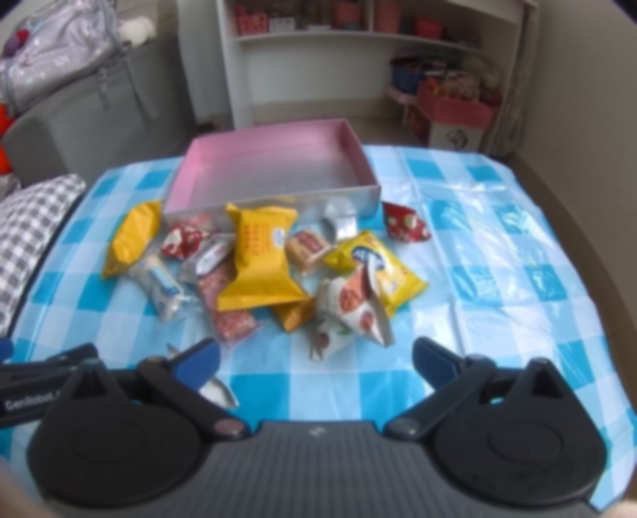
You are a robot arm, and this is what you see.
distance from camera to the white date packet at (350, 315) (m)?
0.22 m
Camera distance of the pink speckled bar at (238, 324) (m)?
0.25 m
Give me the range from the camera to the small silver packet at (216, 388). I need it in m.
0.20 m
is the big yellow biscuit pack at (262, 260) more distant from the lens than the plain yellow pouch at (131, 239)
no
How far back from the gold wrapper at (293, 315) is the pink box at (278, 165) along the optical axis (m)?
0.17 m
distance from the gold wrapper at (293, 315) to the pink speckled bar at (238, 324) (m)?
0.05 m
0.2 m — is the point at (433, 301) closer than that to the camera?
no
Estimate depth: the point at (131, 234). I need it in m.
0.29 m
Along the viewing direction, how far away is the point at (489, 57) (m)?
0.78 m
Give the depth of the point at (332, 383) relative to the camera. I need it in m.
0.23 m
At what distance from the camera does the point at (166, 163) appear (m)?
0.46 m
